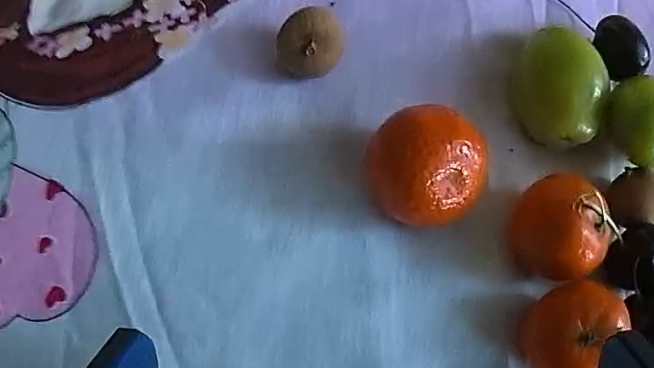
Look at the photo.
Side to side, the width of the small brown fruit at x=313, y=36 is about 2.4cm.
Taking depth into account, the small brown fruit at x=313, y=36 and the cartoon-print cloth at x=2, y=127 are 13.3cm apart.
